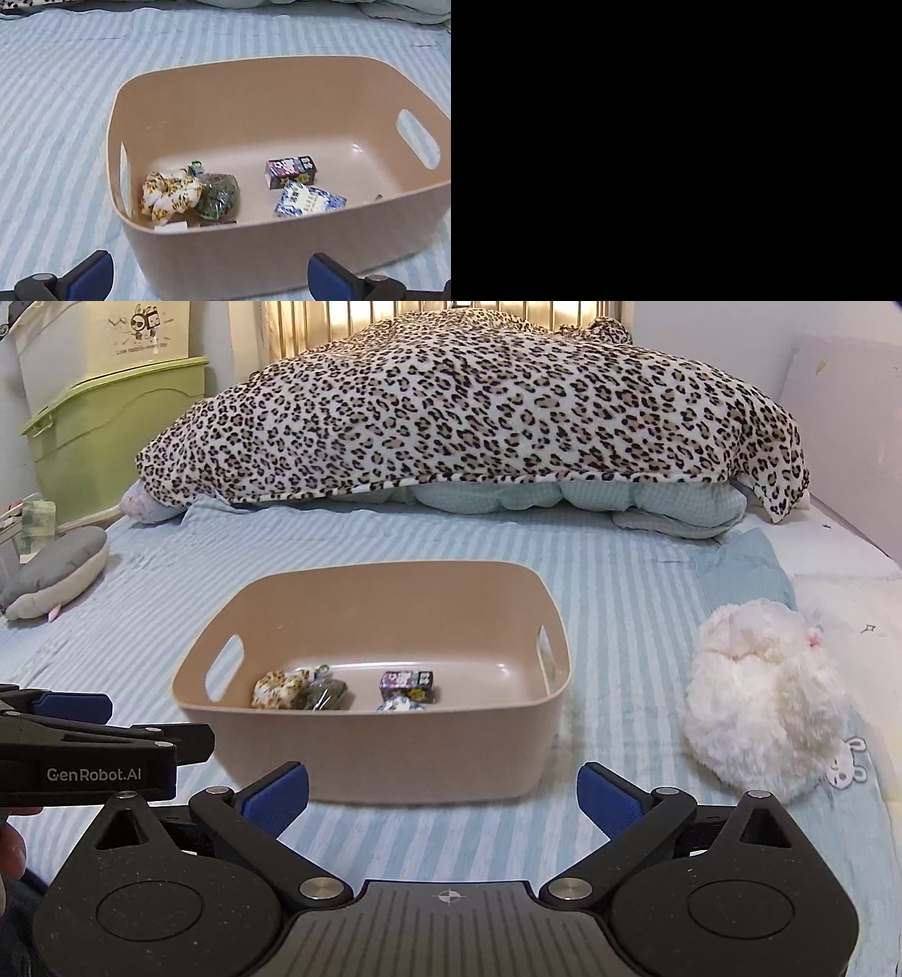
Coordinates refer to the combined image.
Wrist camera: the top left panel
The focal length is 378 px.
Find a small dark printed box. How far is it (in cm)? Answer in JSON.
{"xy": [289, 170], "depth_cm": 38.2}
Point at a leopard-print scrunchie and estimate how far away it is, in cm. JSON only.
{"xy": [169, 193], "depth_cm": 34.4}
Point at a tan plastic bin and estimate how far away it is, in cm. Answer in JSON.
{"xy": [160, 262], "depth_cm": 24.1}
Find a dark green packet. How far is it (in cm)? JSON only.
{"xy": [219, 195], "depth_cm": 35.2}
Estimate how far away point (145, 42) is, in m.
0.632
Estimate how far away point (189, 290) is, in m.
0.272
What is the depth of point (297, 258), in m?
0.256
